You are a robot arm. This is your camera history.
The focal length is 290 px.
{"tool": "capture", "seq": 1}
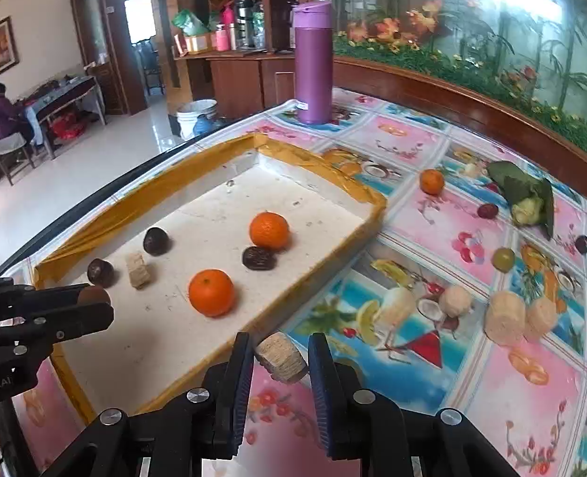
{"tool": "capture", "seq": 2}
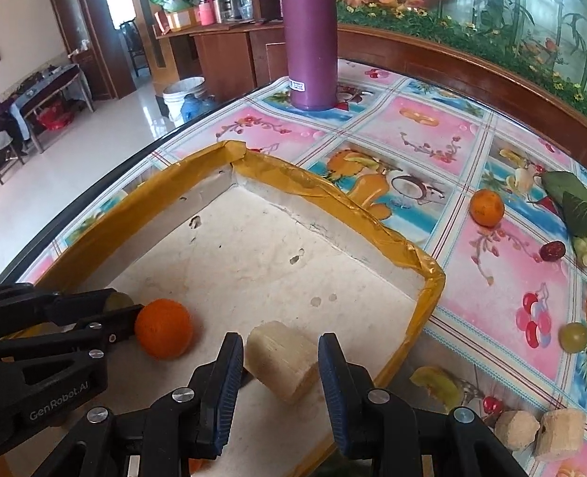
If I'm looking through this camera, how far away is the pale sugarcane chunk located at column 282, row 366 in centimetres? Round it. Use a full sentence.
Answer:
The z-distance from the camera to the pale sugarcane chunk located at column 282, row 366 is 12 cm.
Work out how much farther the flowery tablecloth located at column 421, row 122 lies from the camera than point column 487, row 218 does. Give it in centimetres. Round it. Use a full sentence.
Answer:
Taking point column 487, row 218 as the reference, the flowery tablecloth located at column 421, row 122 is farther away by 12 cm.
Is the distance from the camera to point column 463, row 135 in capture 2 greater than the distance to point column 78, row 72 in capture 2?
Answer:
No
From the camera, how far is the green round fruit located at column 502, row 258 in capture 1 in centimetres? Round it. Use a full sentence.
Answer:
The distance between the lens and the green round fruit located at column 502, row 258 in capture 1 is 23 cm.
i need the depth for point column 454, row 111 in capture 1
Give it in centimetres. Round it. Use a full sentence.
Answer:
The camera is separated from point column 454, row 111 in capture 1 by 98 cm.
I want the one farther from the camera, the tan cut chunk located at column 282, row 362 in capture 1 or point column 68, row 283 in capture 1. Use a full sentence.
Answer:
Comparing point column 68, row 283 in capture 1 and the tan cut chunk located at column 282, row 362 in capture 1, the more distant object is point column 68, row 283 in capture 1.
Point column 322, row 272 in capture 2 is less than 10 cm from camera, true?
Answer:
No
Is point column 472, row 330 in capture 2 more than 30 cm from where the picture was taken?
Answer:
No
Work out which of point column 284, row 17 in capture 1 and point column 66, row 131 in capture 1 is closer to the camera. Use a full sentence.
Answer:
Between point column 284, row 17 in capture 1 and point column 66, row 131 in capture 1, the one more in the foreground is point column 284, row 17 in capture 1.
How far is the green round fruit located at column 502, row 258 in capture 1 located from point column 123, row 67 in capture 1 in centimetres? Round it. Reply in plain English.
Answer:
Straight-line distance, the green round fruit located at column 502, row 258 in capture 1 to point column 123, row 67 in capture 1: 399 cm.
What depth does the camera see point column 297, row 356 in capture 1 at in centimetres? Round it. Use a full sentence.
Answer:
The estimated depth of point column 297, row 356 in capture 1 from the camera is 11 cm.
